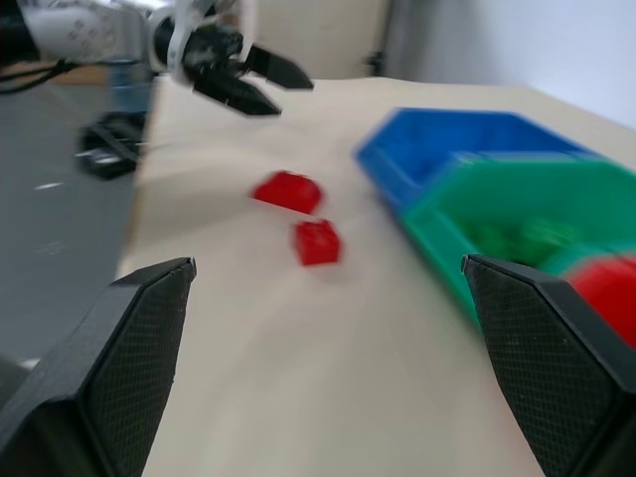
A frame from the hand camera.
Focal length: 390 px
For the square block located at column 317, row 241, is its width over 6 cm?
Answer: no
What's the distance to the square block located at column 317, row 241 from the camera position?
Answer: 28.7 cm
